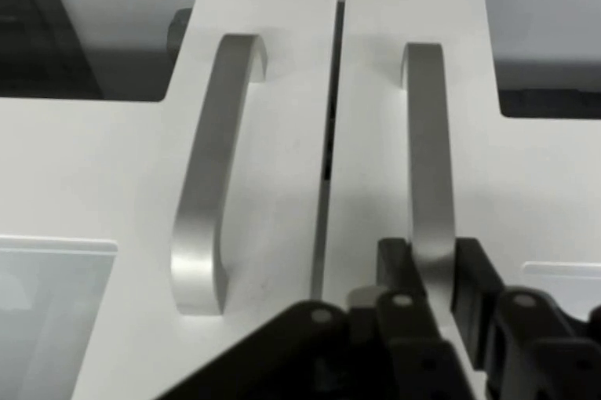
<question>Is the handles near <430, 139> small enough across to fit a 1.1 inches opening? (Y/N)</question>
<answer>Y.</answer>
